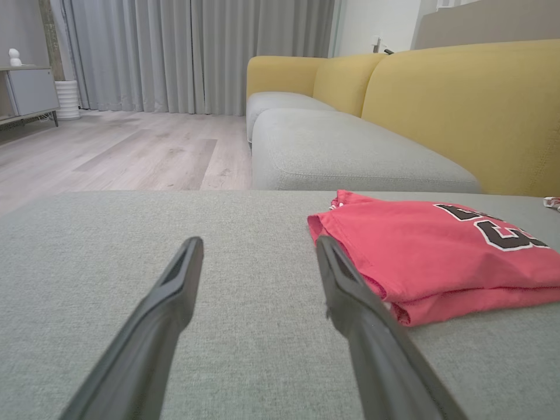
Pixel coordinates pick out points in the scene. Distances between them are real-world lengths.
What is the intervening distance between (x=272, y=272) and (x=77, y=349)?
15.7cm

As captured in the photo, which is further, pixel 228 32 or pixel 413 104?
pixel 228 32

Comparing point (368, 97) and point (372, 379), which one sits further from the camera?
point (368, 97)

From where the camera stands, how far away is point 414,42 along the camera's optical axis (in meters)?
1.726

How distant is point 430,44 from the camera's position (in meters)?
1.597

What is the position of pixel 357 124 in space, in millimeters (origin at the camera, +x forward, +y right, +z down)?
(1176, 306, -341)

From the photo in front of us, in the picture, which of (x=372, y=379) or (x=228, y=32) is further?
(x=228, y=32)

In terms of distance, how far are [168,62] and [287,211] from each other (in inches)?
142.34

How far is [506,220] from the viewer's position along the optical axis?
40.0cm

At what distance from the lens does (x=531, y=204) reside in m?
0.493

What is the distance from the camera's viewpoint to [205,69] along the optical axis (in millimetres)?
3349

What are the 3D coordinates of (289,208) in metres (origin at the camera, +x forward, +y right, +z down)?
(0.383, 0.012, -0.002)

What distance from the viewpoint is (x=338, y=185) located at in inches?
26.73

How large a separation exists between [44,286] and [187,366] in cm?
15.3

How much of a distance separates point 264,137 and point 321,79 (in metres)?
1.697

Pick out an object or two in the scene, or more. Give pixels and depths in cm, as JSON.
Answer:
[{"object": "garment", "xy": [438, 256], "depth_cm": 24.1}, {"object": "yellow backrest", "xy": [496, 111], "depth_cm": 77.7}]

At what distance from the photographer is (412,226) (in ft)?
0.917

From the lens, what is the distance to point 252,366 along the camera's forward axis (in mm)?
176
